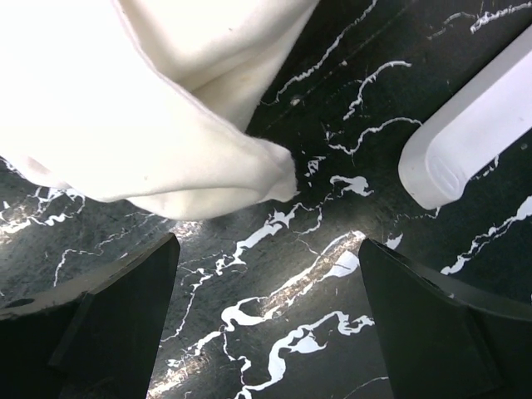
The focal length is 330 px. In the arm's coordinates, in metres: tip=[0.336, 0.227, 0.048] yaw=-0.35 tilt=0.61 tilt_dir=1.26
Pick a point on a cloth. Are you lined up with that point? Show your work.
Cloth: pixel (130, 97)
Going straight down, the gripper lands at: (268, 220)
Gap right in the picture ≈ -0.044 m
Gap up in the picture ≈ 0.065 m
Picture right, in the arm's axes = (cos(yaw), sin(yaw)) = (cos(-0.35), sin(-0.35)) = (0.939, -0.343)
Picture up, in the arm's axes = (-sin(yaw), cos(yaw)) = (0.343, 0.939)
Move = gap right × picture right + gap up × picture up = -0.044 × (0.939, -0.343) + 0.065 × (0.343, 0.939) = (-0.019, 0.076) m
Target = tip + move = (0.336, 0.227) + (-0.019, 0.076) = (0.317, 0.303) m
Length of the move = √((-0.019)² + 0.076²) = 0.078 m
Lined up (within 0.02 m)? 0.078 ≥ 0.02, so no
